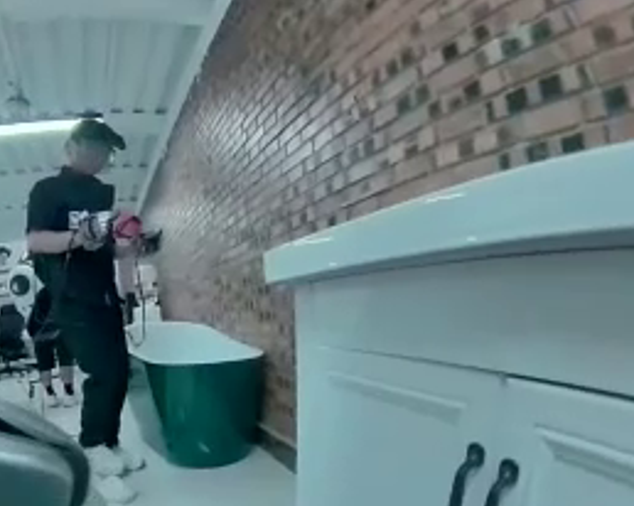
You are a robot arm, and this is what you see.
Camera-to-pixel (x=229, y=291) range? Use a full sentence.

The z-distance from the camera to pixel (x=229, y=291) is 2.17m.

Okay, pixel (x=251, y=256) versus the green tub: which one's closer to the camera? Use a full sentence.

Between pixel (x=251, y=256) and the green tub, the one more in the foreground is the green tub.

